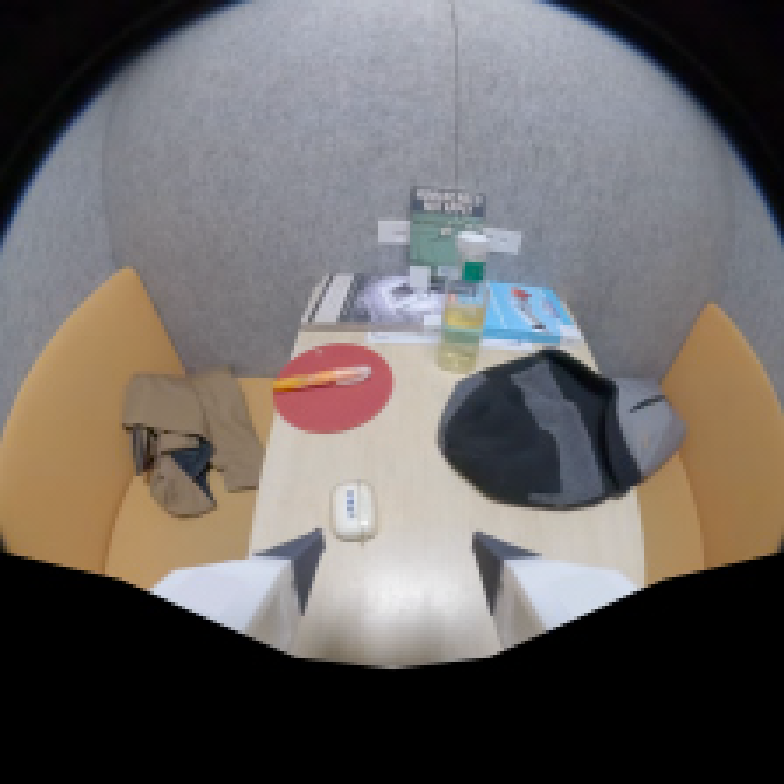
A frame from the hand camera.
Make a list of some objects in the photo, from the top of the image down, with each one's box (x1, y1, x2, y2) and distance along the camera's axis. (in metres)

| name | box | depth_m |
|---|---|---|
| green book | [410, 186, 486, 280] | 0.492 |
| clear plastic bottle | [438, 231, 490, 374] | 0.372 |
| gray magazine | [301, 273, 444, 332] | 0.546 |
| blue book | [483, 280, 581, 346] | 0.527 |
| red round mat | [273, 343, 392, 434] | 0.397 |
| black and gray cap | [438, 350, 686, 508] | 0.346 |
| brown cloth | [122, 368, 262, 518] | 0.588 |
| orange pen | [273, 368, 371, 392] | 0.418 |

